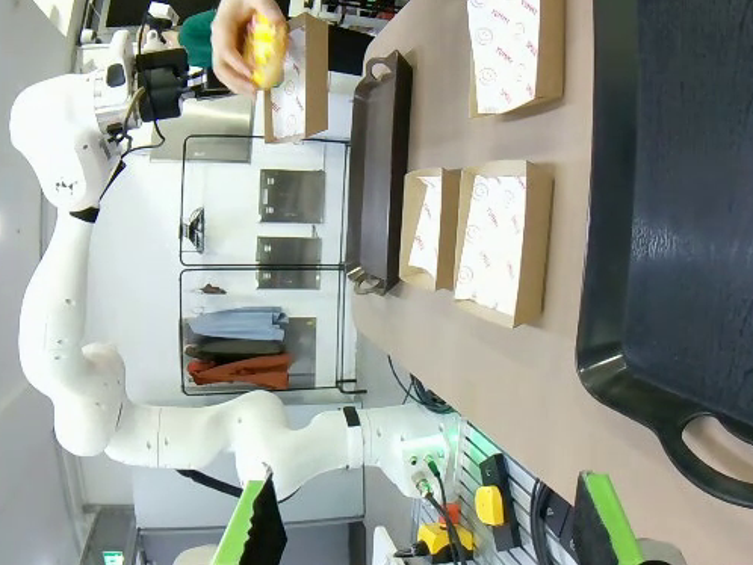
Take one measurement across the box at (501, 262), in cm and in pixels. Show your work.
Physical span ≈ 14.9 cm
Edge pixels: (497, 323), (508, 160)
Span in the image = sqrt((508 - 497)^2 + (323 - 160)^2) = 163 px
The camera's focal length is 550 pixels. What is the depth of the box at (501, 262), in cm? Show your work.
Depth = focal length * physical span / span in the image = 550 * 14.9 / 163 = 50.3 cm
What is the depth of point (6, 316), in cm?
261.7
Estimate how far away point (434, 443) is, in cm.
97.6
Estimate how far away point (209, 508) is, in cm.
394.2
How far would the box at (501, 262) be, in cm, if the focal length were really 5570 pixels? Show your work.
Depth = focal length * physical span / span in the image = 5570 * 14.9 / 163 = 509.2 cm
